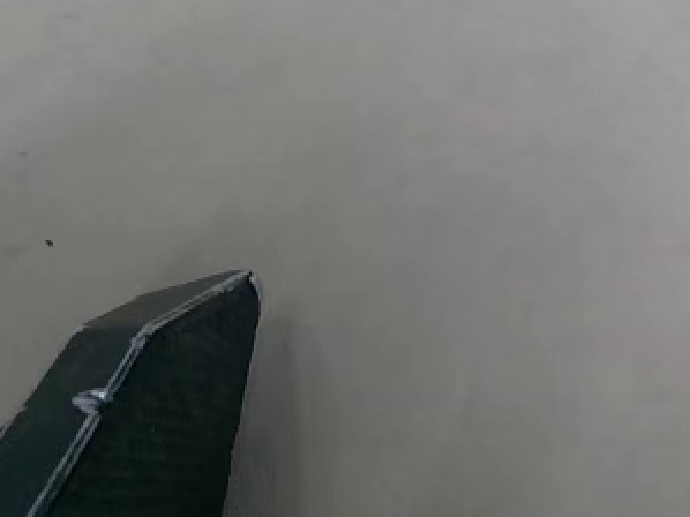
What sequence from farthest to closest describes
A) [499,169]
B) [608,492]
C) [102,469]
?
[499,169]
[608,492]
[102,469]

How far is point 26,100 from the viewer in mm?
143

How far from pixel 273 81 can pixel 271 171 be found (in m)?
0.021

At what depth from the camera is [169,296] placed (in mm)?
87

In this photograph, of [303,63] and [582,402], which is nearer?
[582,402]

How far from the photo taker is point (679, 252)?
119mm

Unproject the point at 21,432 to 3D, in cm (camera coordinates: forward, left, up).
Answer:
(7.0, 2.3, -1.2)

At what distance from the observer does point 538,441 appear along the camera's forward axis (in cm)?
10.1

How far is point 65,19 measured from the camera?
0.158 metres

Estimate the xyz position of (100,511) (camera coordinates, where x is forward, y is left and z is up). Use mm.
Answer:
(70, 17, -18)

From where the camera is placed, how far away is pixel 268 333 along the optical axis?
113mm

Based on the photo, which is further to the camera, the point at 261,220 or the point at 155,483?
the point at 261,220

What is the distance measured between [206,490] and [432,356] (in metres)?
0.036

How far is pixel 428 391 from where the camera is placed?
0.106 m

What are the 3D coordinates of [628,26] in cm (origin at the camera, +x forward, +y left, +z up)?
(15.8, -5.1, 4.2)

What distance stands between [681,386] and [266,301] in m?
0.052

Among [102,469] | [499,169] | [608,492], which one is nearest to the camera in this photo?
[102,469]

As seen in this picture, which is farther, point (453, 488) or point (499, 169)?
point (499, 169)

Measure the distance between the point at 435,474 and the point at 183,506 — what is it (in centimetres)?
3.0

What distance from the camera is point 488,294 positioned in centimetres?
11.6

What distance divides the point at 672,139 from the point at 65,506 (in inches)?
4.14

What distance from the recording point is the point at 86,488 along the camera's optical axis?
6.8 cm

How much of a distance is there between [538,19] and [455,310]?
70 millimetres
